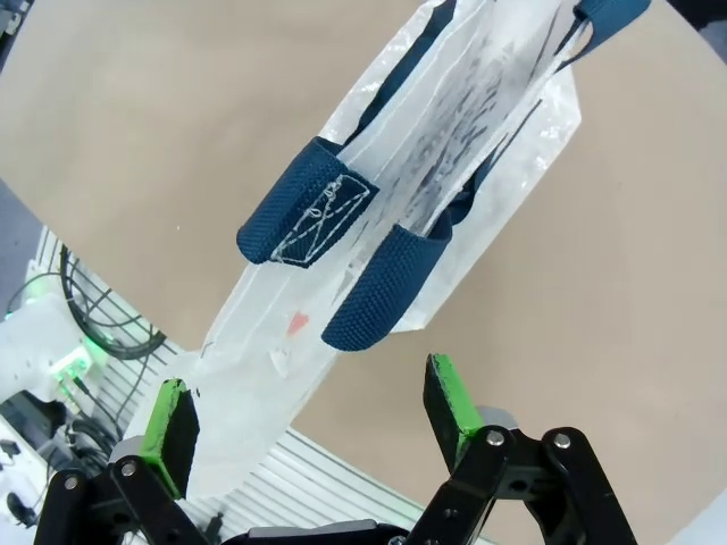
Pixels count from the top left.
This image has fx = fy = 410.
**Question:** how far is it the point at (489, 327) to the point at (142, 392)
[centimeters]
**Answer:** The distance from the point at (489, 327) to the point at (142, 392) is 57.6 cm.

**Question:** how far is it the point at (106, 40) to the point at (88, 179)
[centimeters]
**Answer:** The distance from the point at (106, 40) to the point at (88, 179) is 16.9 cm.

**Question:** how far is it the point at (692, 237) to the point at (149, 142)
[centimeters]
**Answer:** The distance from the point at (692, 237) to the point at (149, 142) is 57.4 cm.

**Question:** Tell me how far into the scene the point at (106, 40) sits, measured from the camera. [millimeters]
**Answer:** The point at (106, 40) has a depth from the camera of 349 mm.

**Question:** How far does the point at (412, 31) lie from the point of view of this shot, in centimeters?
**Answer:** In camera coordinates, the point at (412, 31) has a depth of 32.9 cm.

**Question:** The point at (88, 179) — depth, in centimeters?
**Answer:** The point at (88, 179) sits 39.4 cm from the camera.

